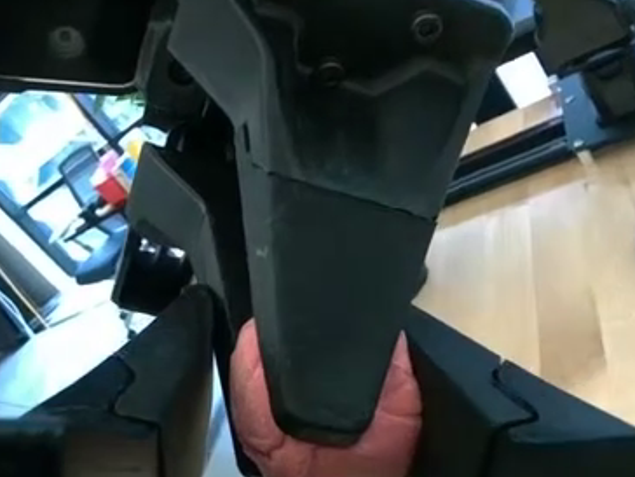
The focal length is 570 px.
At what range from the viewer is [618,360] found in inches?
18.13

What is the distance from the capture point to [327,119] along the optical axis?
9.4 centimetres

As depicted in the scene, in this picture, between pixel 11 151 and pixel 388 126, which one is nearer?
pixel 388 126

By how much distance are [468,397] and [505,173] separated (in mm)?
689

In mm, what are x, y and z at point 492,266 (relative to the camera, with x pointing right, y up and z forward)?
(181, -29, 626)

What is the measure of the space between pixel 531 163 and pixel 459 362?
2.214ft

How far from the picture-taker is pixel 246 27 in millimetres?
90

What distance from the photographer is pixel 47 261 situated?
4528 millimetres

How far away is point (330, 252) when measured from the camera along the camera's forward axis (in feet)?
0.290

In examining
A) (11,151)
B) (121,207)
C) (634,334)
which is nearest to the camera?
(634,334)

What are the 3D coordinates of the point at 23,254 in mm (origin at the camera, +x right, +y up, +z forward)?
(-2435, -136, 4406)

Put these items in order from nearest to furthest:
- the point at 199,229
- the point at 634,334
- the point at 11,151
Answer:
the point at 199,229 → the point at 634,334 → the point at 11,151

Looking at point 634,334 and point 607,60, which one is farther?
point 607,60

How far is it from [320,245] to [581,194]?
0.610m

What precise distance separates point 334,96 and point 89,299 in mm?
4756

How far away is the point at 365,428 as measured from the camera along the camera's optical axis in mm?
86

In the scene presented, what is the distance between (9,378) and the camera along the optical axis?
4193 mm

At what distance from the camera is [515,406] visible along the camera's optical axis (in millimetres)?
67

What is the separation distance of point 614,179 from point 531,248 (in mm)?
112

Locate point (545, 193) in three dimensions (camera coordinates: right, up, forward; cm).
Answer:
(25.1, 5.2, 66.9)

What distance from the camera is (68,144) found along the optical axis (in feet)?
13.342

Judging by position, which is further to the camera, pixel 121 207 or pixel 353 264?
pixel 121 207

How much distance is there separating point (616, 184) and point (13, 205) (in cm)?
471.3
